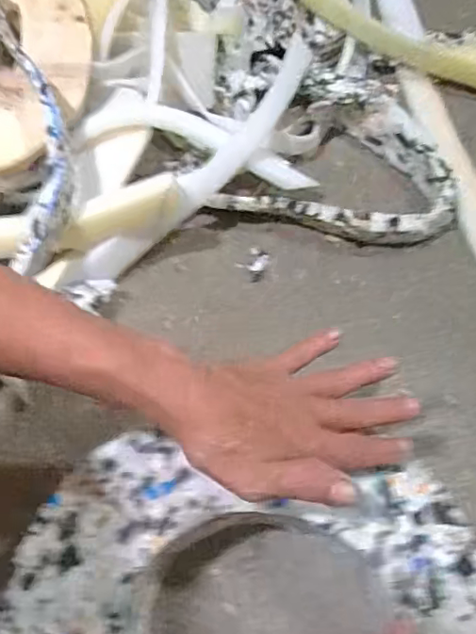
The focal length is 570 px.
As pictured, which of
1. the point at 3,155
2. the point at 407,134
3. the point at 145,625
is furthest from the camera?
the point at 407,134

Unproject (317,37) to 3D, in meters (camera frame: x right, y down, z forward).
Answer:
(0.095, -0.338, 0.667)

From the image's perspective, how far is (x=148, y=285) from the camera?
56.4 cm

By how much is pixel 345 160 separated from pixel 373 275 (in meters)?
0.157

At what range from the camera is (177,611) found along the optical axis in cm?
44.2

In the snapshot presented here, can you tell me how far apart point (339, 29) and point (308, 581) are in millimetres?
610

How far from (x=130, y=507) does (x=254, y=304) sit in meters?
0.237

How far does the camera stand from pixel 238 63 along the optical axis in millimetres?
641

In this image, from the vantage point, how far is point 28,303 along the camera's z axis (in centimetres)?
29.6

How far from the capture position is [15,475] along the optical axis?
495 mm

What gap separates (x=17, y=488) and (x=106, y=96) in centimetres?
40.6

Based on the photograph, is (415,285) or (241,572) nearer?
(241,572)

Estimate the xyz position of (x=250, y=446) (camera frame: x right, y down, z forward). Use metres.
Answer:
(0.007, 0.074, 0.329)

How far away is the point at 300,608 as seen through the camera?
44.2 centimetres

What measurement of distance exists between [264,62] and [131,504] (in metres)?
0.538

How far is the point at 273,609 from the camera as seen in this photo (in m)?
0.443

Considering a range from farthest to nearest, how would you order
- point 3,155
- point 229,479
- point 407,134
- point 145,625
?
1. point 407,134
2. point 3,155
3. point 145,625
4. point 229,479

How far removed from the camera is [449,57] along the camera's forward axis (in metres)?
0.676

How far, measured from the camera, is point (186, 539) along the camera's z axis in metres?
0.458

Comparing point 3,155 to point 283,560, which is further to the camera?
point 3,155

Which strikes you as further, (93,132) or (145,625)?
(93,132)

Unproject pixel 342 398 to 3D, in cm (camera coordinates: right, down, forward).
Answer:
(7.1, 5.5, 39.1)

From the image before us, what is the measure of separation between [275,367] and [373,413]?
0.074 meters
